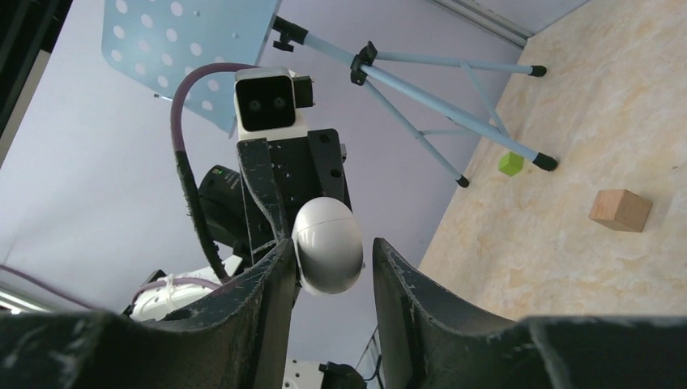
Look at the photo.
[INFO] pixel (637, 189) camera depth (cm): 33.2
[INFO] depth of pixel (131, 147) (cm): 76.1
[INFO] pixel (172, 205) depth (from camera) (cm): 77.6
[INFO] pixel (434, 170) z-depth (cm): 80.5
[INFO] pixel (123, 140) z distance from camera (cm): 75.9
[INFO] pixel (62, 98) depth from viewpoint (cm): 74.4
